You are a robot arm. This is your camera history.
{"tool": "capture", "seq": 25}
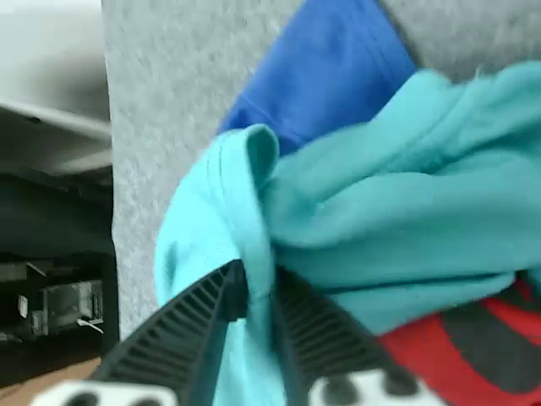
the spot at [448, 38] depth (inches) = 7.6
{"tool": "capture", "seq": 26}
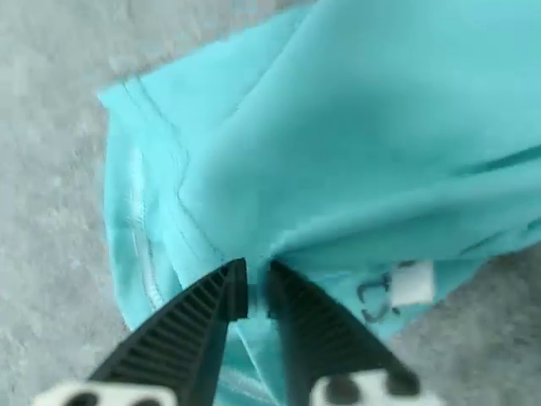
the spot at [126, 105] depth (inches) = 6.7
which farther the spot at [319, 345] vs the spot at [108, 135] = spot at [108, 135]
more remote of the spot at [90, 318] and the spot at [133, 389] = spot at [90, 318]
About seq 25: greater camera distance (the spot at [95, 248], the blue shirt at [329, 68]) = spot at [95, 248]
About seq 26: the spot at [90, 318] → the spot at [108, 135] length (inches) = 3.5
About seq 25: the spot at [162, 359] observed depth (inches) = 3.4
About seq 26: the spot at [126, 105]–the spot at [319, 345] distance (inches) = 5.2
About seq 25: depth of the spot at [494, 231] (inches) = 5.0
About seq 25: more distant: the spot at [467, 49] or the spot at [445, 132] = spot at [467, 49]
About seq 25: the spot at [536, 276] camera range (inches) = 5.2
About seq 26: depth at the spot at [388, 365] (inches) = 3.2
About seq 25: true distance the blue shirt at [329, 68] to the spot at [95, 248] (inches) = 15.5
